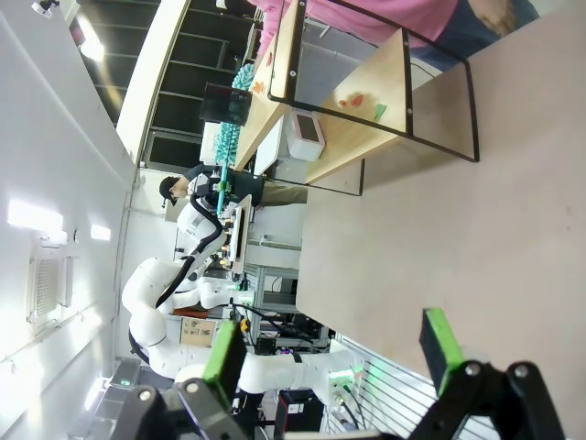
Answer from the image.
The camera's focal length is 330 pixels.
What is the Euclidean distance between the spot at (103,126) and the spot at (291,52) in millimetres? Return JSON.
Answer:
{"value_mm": 4164}
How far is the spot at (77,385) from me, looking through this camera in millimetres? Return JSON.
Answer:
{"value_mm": 3094}
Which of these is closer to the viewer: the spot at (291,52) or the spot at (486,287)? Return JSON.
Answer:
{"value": "spot at (291,52)"}
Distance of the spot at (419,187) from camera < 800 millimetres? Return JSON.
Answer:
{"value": true}
